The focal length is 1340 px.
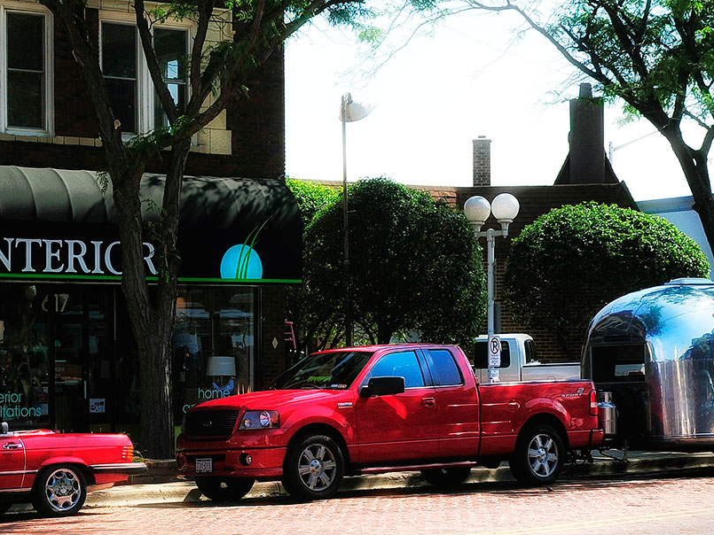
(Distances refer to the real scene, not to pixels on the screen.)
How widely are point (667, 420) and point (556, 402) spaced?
190cm

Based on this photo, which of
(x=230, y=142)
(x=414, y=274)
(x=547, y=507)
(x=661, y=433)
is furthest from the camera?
(x=414, y=274)

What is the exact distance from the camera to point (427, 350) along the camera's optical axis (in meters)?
17.0

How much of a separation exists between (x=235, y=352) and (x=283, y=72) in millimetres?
4903

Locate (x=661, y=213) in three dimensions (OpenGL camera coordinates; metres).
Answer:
(8.46, 1.50, -37.85)

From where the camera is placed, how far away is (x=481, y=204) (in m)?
21.4

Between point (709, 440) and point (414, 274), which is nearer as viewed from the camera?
point (709, 440)

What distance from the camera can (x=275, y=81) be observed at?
2310 cm

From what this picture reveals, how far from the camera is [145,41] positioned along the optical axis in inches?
729

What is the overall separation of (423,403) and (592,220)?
1548cm

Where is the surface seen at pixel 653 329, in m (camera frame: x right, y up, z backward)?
(4.14, -0.87, -19.07)

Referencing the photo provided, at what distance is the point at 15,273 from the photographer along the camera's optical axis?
64.2ft

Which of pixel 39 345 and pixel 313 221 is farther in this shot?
pixel 313 221

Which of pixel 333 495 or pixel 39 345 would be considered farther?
pixel 39 345

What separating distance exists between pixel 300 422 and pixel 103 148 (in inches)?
235

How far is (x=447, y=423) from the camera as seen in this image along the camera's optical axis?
16796mm

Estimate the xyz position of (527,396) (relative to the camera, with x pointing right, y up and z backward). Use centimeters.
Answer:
(219, -166, -1750)

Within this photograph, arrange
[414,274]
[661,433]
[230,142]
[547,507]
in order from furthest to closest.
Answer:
[414,274] → [230,142] → [661,433] → [547,507]

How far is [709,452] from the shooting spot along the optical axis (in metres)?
21.6

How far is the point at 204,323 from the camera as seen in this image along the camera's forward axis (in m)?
22.3

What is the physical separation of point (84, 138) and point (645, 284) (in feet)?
47.6

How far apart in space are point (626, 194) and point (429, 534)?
90.1 ft

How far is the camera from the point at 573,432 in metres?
18.0
